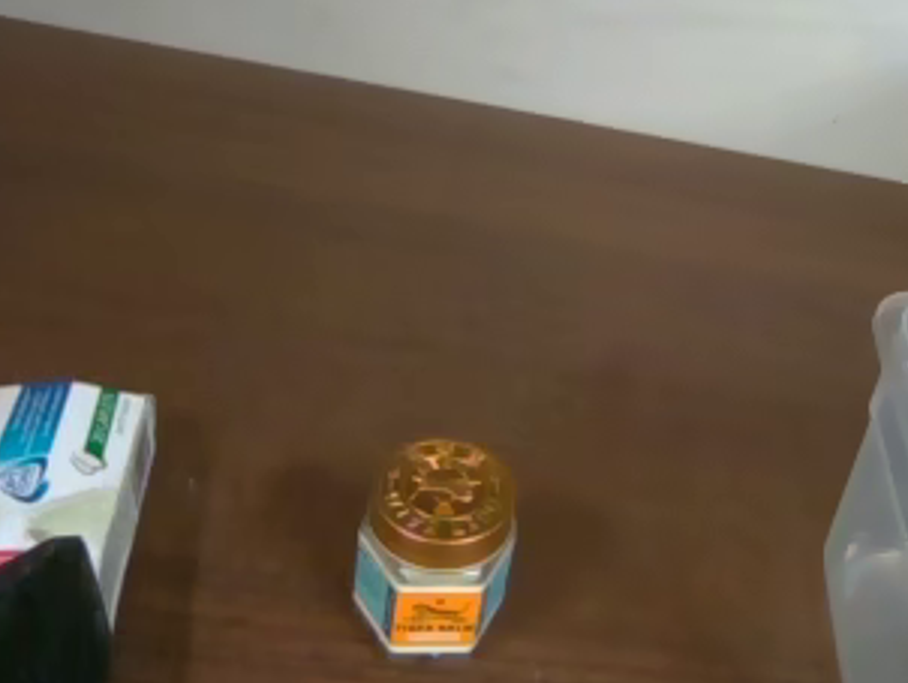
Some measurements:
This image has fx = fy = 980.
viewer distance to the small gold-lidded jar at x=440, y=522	25.5 cm
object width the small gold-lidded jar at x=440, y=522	4.1 cm
